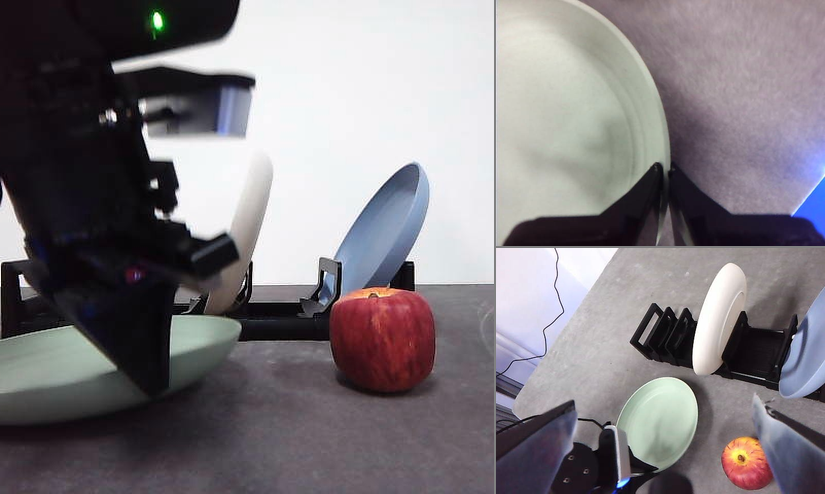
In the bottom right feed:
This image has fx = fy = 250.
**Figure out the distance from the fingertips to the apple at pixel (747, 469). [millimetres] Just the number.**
270

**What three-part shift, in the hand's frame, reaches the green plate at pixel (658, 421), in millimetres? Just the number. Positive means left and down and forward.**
+17, +243, +332

